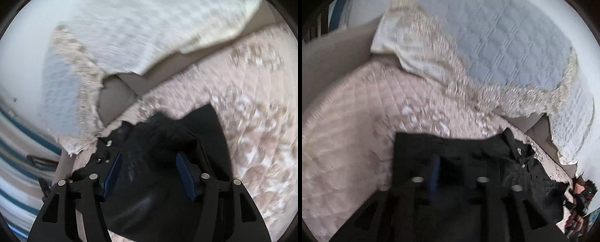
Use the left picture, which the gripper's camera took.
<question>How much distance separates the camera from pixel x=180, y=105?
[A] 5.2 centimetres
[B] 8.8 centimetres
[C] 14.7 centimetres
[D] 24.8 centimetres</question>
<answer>[D] 24.8 centimetres</answer>
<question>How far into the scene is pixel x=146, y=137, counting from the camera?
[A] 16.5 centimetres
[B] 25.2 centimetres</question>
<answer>[B] 25.2 centimetres</answer>
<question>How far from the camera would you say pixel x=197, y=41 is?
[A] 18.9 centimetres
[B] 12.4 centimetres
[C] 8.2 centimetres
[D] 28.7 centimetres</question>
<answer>[A] 18.9 centimetres</answer>
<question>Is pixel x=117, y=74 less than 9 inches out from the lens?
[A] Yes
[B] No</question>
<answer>[B] No</answer>
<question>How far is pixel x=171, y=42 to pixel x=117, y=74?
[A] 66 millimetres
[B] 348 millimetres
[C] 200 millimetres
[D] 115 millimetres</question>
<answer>[C] 200 millimetres</answer>
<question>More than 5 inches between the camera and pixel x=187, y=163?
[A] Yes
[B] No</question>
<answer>[B] No</answer>
